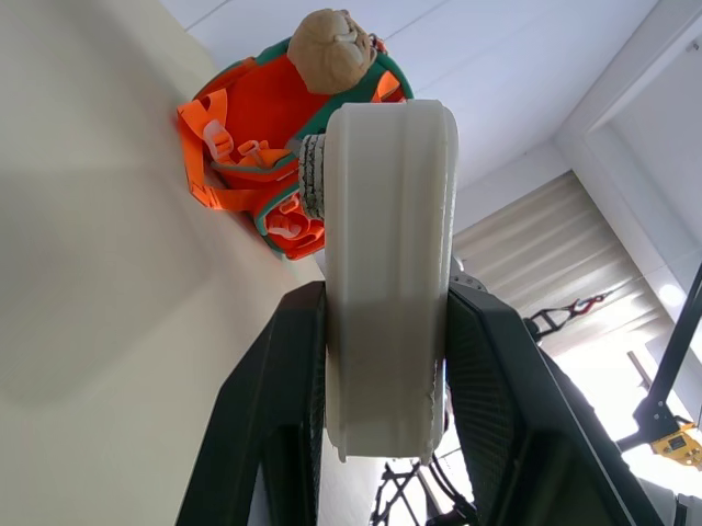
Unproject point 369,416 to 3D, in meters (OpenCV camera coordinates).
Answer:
(0.004, 0.033, 0.094)

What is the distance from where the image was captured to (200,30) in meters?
0.642

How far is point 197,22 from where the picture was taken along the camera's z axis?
622 millimetres

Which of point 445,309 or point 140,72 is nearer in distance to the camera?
point 445,309

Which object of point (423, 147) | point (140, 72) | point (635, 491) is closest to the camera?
point (635, 491)

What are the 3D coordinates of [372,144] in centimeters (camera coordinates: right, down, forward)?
(0.4, -2.3, 8.3)

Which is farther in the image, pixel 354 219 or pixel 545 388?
pixel 354 219

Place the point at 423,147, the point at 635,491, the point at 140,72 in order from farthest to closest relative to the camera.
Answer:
the point at 140,72 > the point at 423,147 > the point at 635,491

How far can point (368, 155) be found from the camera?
84 millimetres

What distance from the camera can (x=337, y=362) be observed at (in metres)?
0.091

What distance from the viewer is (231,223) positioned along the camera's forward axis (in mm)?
405

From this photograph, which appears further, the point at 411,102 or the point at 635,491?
the point at 411,102

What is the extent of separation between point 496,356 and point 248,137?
415 mm

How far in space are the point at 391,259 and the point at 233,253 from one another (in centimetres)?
31.0

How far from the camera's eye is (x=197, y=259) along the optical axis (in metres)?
0.313

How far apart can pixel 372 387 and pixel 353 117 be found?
0.055m

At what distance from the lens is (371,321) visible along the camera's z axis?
87mm

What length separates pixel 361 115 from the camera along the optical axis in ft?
0.274

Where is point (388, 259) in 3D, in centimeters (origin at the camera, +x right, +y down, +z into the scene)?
(0.8, -0.1, 8.4)

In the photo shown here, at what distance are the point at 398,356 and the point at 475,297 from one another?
0.065ft

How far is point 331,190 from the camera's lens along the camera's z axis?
0.279ft

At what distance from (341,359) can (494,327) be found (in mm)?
33

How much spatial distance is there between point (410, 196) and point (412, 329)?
2.6 centimetres
